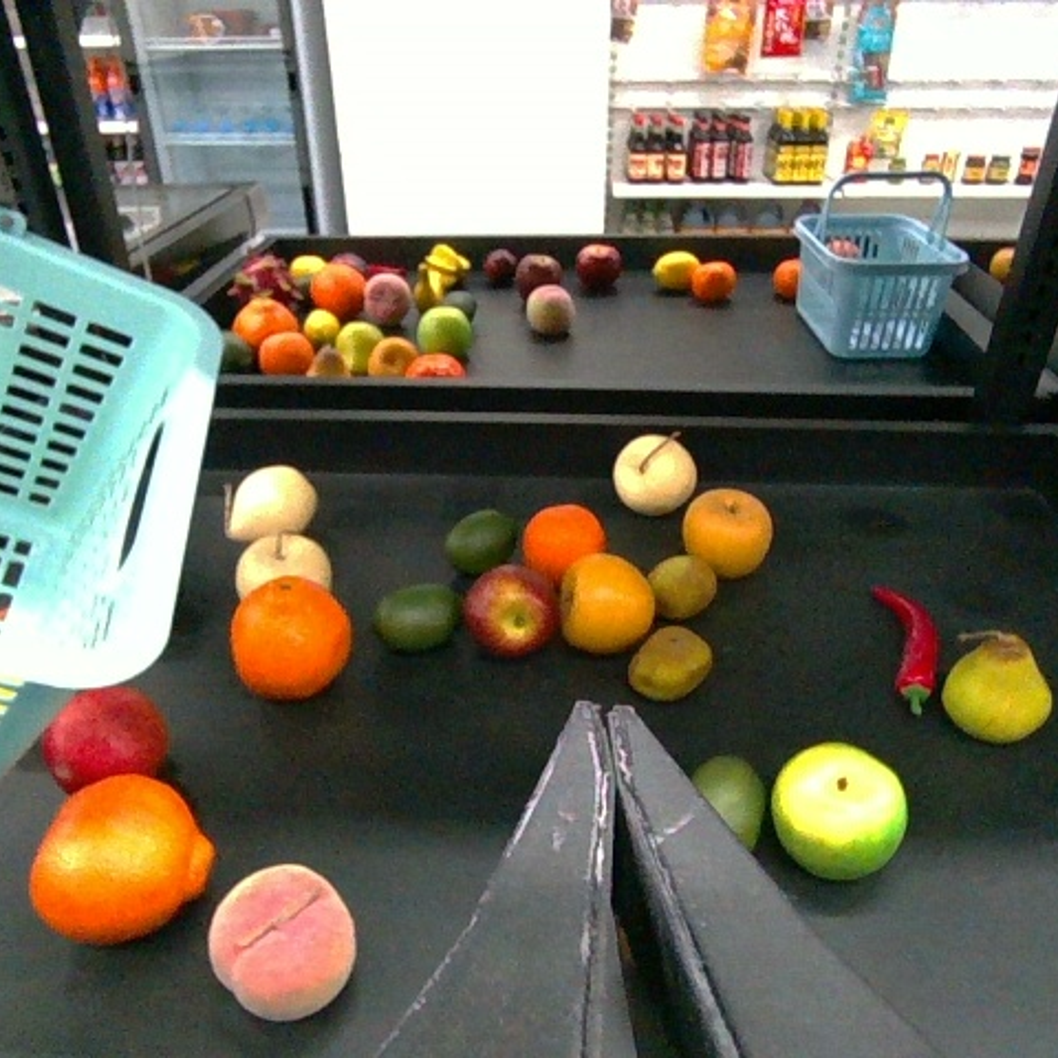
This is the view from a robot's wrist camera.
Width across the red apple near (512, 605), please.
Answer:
Roughly 3.2 in
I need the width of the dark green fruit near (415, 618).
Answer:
Roughly 2.9 in
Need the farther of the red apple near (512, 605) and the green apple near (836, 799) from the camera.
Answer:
The red apple
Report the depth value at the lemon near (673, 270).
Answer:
Roughly 73.7 in
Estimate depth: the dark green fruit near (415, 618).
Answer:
Roughly 29.7 in
